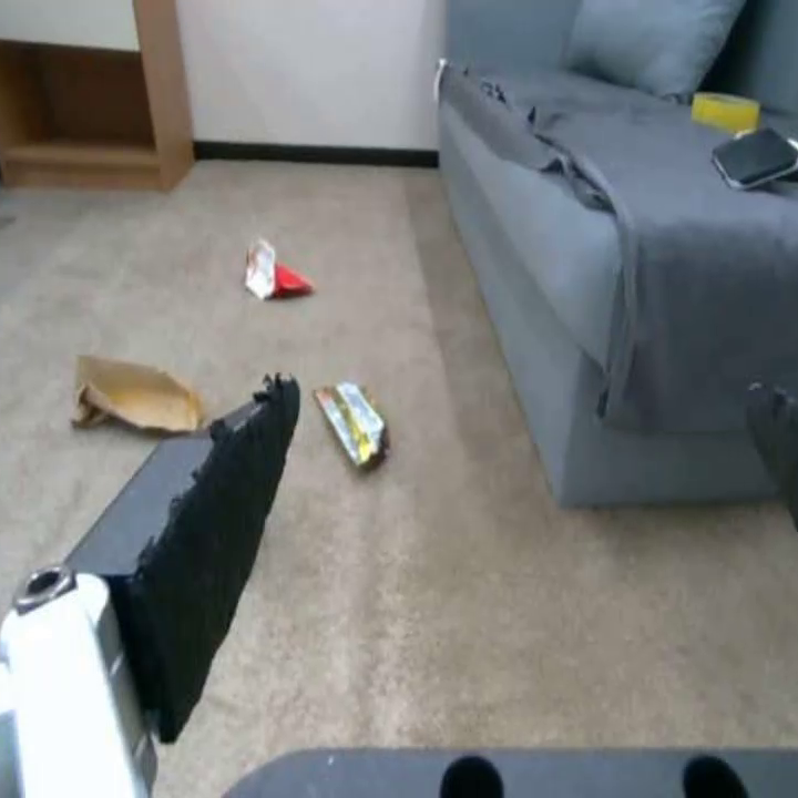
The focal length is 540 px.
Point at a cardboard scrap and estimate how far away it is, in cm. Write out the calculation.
Location: (140, 395)
Edge pixels: (76, 391), (200, 398)
Span in the image = √((200 - 76)² + (398 - 391)²) = 124 px
Physical span ≈ 16.1 cm
Distance from the camera = focal length × physical span / span in the image = 540 × 16.1 / 124 = 70.1 cm
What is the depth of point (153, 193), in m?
1.509
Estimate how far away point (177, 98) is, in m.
1.643
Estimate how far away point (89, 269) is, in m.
1.113
